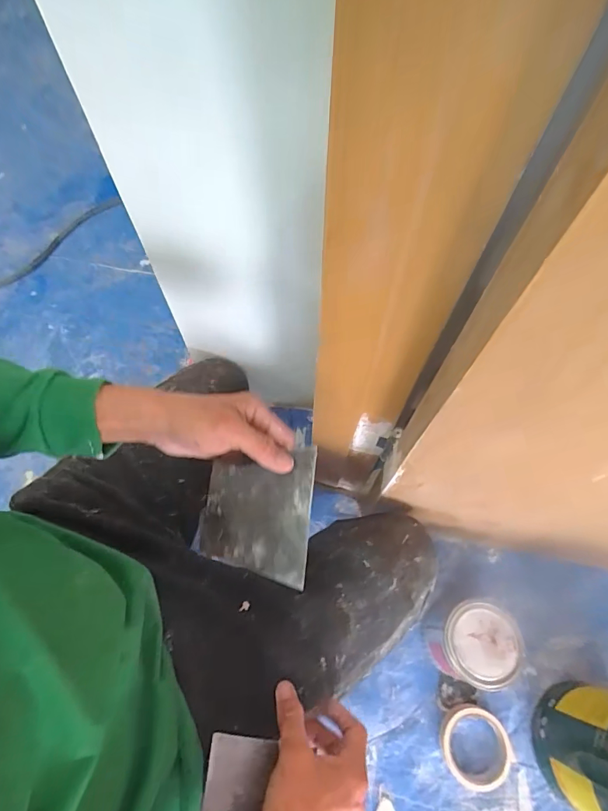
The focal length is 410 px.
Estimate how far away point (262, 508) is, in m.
0.346
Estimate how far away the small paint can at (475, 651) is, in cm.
60.1
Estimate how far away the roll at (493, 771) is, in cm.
58.7
